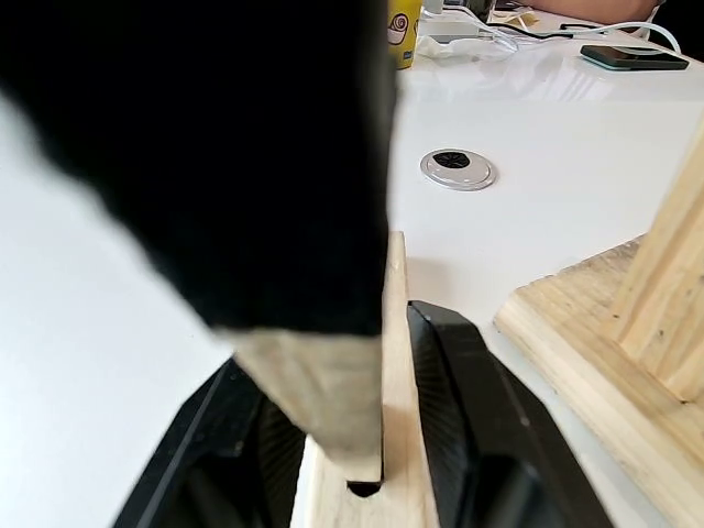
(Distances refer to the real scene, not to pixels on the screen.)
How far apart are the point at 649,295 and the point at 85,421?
0.687 feet

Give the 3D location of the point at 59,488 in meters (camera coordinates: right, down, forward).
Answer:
(-0.104, 0.070, 0.114)

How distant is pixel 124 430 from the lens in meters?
0.128

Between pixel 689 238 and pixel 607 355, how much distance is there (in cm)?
5.7

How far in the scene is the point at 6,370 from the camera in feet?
0.468

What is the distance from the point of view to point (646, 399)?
117 mm

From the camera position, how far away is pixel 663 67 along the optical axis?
48.0 centimetres

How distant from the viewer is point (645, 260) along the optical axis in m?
0.105

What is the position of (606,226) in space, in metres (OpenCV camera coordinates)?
(0.166, -0.041, 0.223)

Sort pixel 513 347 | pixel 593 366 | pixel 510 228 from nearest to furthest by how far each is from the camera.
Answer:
pixel 593 366 < pixel 513 347 < pixel 510 228

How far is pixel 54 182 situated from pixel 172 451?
0.281 metres

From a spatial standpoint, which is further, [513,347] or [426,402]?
[513,347]

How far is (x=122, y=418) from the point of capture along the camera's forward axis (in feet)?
0.431

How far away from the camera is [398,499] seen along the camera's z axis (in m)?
0.080

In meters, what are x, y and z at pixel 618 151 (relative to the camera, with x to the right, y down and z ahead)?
(0.233, -0.123, 0.299)

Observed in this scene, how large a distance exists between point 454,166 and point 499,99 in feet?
0.603

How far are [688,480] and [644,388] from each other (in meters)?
0.030

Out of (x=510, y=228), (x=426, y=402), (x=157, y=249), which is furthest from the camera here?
(x=510, y=228)

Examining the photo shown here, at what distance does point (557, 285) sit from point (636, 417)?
0.194 feet

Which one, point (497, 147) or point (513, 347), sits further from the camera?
point (497, 147)

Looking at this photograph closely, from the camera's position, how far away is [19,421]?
0.129 meters

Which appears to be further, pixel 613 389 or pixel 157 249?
pixel 613 389

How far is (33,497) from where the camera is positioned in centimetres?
11.2
